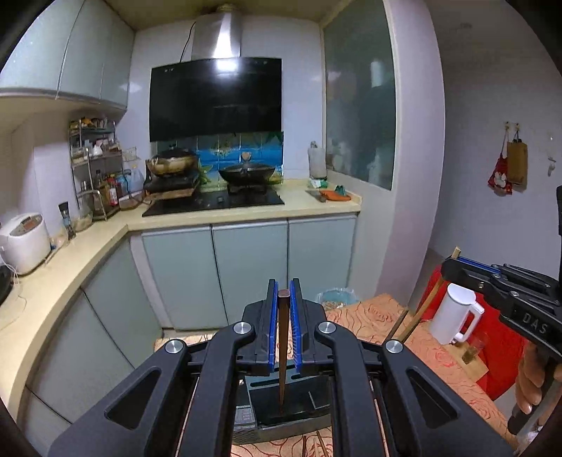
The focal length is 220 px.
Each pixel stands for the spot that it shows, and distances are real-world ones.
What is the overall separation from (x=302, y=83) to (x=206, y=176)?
94.6 cm

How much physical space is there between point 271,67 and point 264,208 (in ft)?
3.030

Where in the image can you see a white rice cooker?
(24, 242)

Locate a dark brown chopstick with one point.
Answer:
(283, 345)

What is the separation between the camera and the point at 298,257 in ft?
3.692

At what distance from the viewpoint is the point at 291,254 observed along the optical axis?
110.7 cm

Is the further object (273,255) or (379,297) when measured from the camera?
(273,255)

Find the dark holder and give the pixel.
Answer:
(281,404)

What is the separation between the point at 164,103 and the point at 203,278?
1076 millimetres

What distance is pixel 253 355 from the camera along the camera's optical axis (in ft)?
0.226

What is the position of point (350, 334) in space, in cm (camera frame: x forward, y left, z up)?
(7.3, -2.6, -3.8)

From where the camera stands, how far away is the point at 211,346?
0.223ft

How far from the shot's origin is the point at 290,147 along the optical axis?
1426mm

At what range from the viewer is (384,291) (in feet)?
3.264

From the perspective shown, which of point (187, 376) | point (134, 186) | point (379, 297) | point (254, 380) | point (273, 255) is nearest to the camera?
point (187, 376)

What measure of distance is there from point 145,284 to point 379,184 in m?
1.306

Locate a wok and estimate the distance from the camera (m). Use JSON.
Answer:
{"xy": [245, 172], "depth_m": 1.027}

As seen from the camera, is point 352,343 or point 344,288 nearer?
point 352,343

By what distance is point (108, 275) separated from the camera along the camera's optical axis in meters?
0.662

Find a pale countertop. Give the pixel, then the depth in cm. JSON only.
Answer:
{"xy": [210, 220], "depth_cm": 94.9}

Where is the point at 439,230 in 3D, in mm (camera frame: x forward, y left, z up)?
(1806, -1652, 29)

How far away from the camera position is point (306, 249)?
111.8 cm

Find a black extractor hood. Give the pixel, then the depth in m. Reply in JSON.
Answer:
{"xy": [215, 98], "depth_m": 1.084}
